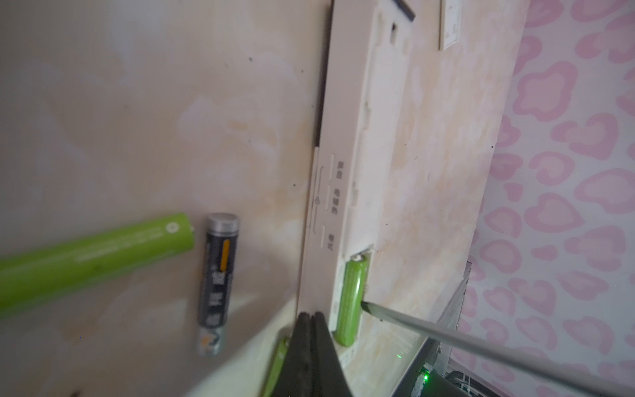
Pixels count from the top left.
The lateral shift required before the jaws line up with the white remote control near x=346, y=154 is 1.6 centimetres to the right.
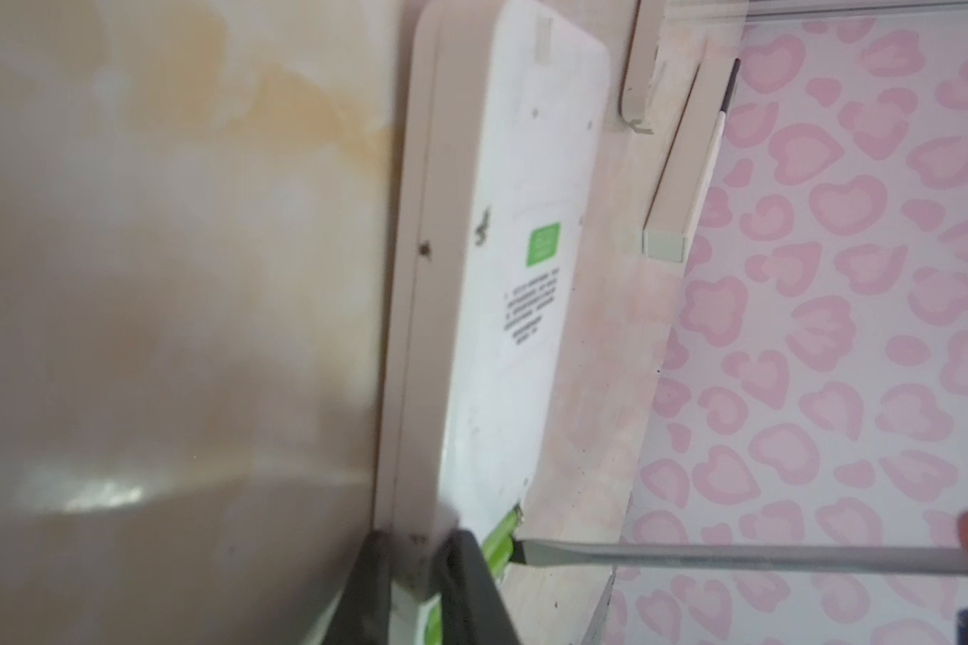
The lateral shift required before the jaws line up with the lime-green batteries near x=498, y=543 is 2.1 centimetres to the right.
